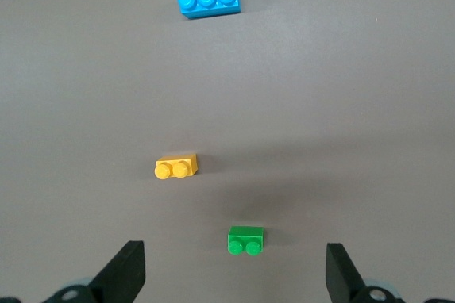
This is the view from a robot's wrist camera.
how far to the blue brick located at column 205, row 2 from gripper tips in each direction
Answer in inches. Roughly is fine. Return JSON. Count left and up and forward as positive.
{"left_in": 3, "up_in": 9, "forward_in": 13}
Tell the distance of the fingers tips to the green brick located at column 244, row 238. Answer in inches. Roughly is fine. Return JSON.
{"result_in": 16}
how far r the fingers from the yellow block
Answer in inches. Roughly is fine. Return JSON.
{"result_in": 15}
